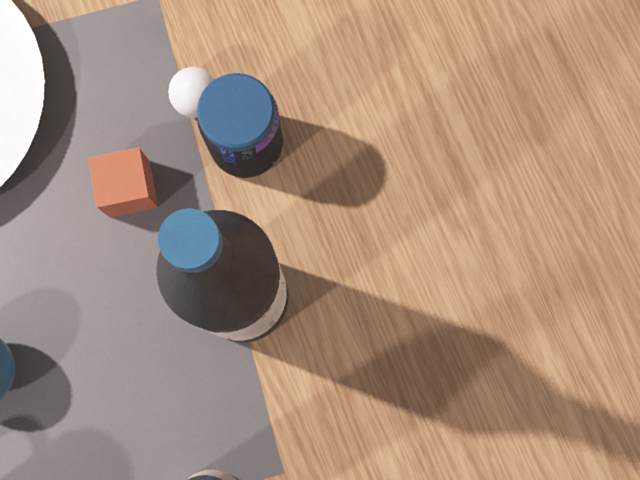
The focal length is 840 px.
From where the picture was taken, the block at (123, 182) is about 0.682 meters away.
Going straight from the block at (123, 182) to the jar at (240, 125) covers 0.117 meters.
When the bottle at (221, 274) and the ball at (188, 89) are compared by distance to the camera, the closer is the bottle.
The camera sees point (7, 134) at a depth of 0.719 meters.
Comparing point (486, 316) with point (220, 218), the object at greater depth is point (486, 316).
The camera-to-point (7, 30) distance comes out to 0.731 meters.
